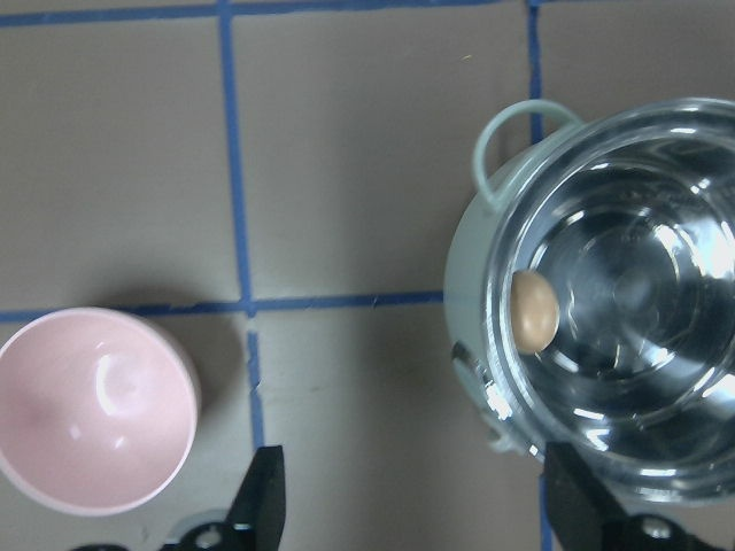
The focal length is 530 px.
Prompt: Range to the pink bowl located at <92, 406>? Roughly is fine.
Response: ~44 cm

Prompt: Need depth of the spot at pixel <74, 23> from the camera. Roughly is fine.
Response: ~43 cm

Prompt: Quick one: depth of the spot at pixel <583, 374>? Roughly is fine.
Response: ~42 cm

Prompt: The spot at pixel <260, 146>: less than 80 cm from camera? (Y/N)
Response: Y

